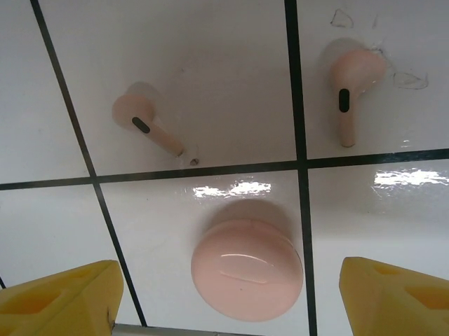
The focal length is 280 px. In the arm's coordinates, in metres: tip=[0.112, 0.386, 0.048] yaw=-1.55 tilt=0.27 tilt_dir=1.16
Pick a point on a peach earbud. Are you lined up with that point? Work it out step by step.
Peach earbud: at (360, 68)
Going straight down, the gripper lands at: (243, 234)
Offset right in the picture: about 0.038 m
Offset up in the picture: about 0.063 m
Picture right, in the arm's axes = (cos(yaw), sin(yaw)) = (cos(-1.55), sin(-1.55)) = (0.021, -1.000)
Picture up, in the arm's axes = (-sin(yaw), cos(yaw)) = (1.000, 0.021)
Move = offset right * picture right + offset up * picture up = 0.038 * (0.021, -1.000) + 0.063 * (1.000, 0.021) = (0.064, -0.037) m
Goal = tip + move = (0.112, 0.386) + (0.064, -0.037) = (0.176, 0.349) m
Length of the move = sqrt(0.064^2 + (-0.037)^2) = 0.074 m
Lined up (within 0.02 m)? 0.074 >= 0.02, so no
